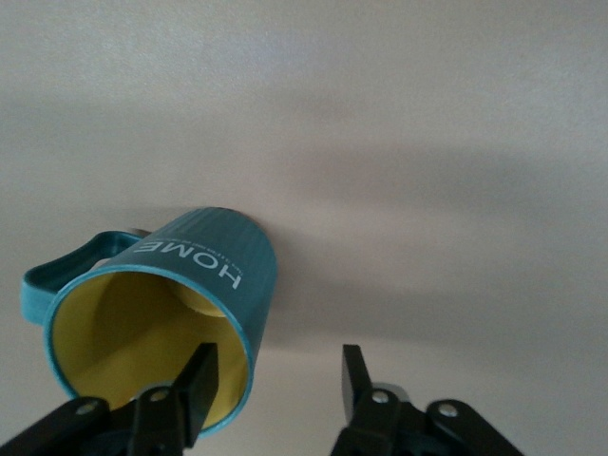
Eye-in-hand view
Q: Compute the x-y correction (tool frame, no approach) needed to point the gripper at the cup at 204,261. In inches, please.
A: 1.2 inches to the left; 1.9 inches up
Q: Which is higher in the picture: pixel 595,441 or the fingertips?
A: the fingertips
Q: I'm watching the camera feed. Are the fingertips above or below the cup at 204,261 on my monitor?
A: below
